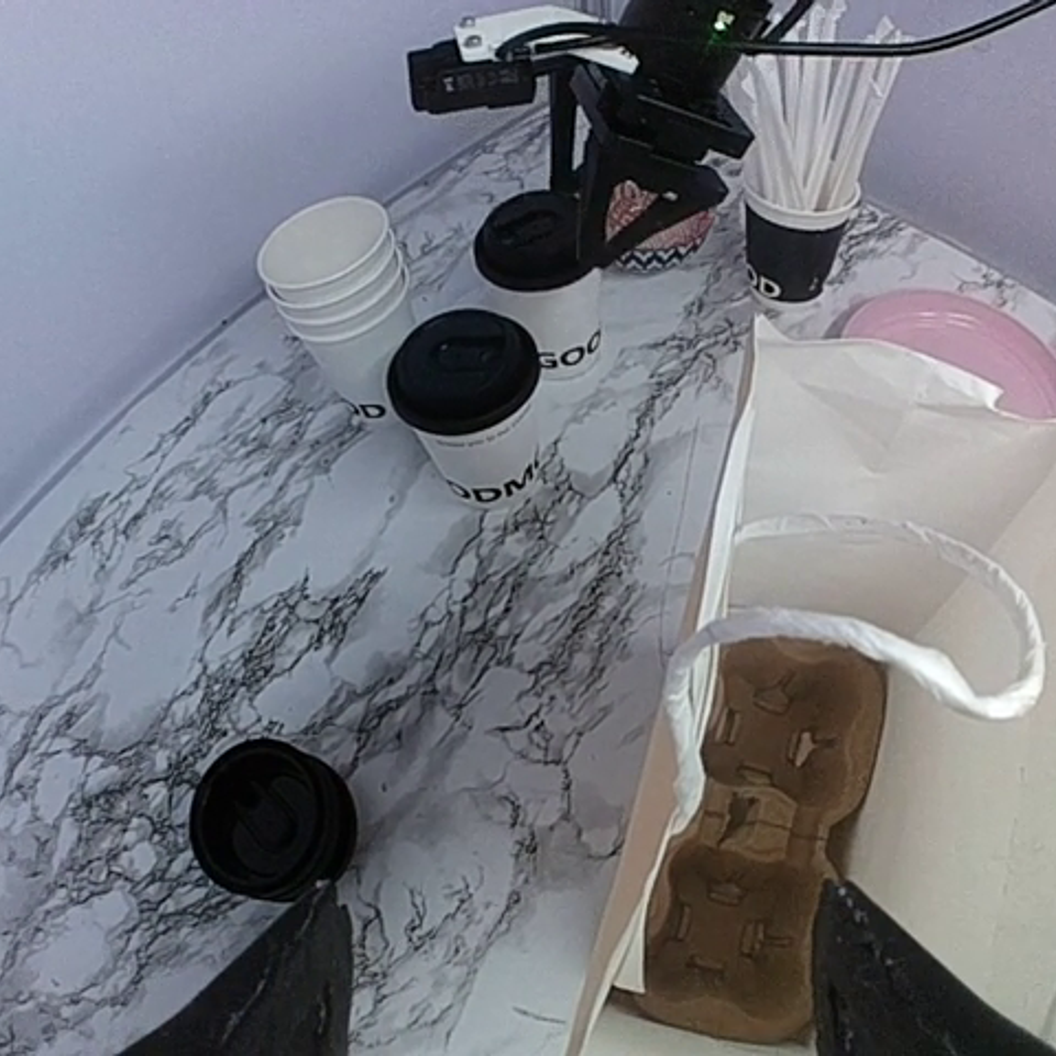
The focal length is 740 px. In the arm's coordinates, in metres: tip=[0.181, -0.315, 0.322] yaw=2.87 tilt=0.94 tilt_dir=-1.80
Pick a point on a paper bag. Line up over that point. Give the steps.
Paper bag: pixel (859, 427)
Going straight down, the gripper lands at: (615, 925)
Offset right in the picture ≈ 0.084 m
Offset up in the picture ≈ 0.135 m
Picture right, in the arm's axes = (cos(yaw), sin(yaw)) = (cos(2.87), sin(2.87)) = (-0.963, 0.268)
Picture up, in the arm's axes = (-sin(yaw), cos(yaw)) = (-0.268, -0.963)
Move = offset right · picture right + offset up · picture up = 0.084 · (-0.963, 0.268) + 0.135 · (-0.268, -0.963) = (-0.117, -0.107) m
Goal = tip + move = (0.181, -0.315) + (-0.117, -0.107) = (0.064, -0.422) m
Distance to move = √((-0.117)² + (-0.107)²) = 0.159 m
Lined up before the move (within 0.02 m)? 0.159 ≥ 0.02, so no
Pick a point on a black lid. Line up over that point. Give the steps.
Black lid: pixel (463, 372)
Going straight down, the gripper lands at: (615, 925)
Offset right in the picture ≈ -0.072 m
Offset up in the picture ≈ 0.279 m
Picture right, in the arm's axes = (cos(yaw), sin(yaw)) = (cos(2.87), sin(2.87)) = (-0.963, 0.268)
Picture up, in the arm's axes = (-sin(yaw), cos(yaw)) = (-0.268, -0.963)
Move = offset right · picture right + offset up · picture up = -0.072 · (-0.963, 0.268) + 0.279 · (-0.268, -0.963) = (-0.005, -0.288) m
Goal = tip + move = (0.181, -0.315) + (-0.005, -0.288) = (0.176, -0.603) m
Distance to move = √((-0.005)² + (-0.288)²) = 0.288 m
Lined up before the move (within 0.02 m)? 0.288 ≥ 0.02, so no
